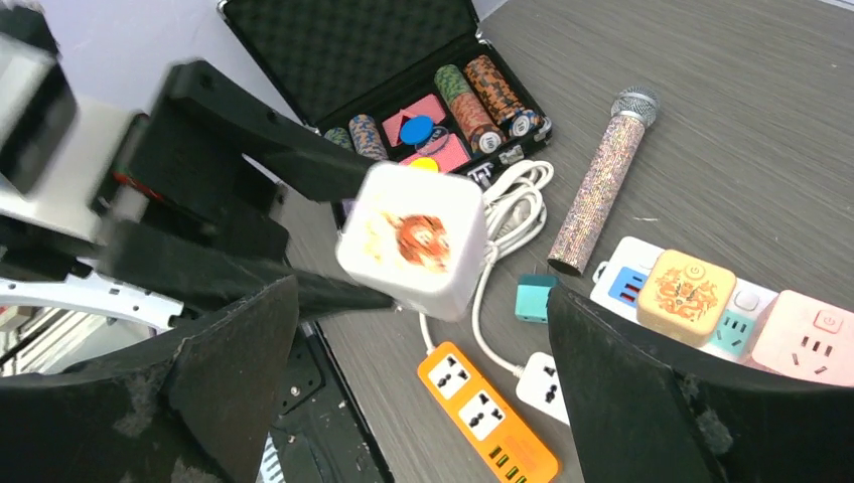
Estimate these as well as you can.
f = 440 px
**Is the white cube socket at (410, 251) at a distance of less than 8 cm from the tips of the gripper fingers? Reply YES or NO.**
YES

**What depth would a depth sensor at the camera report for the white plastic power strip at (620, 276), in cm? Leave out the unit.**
41

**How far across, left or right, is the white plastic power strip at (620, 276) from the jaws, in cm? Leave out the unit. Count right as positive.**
+19

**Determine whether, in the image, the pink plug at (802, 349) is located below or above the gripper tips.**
below

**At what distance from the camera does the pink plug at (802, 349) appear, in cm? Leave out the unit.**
29

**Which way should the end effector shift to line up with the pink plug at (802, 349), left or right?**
right

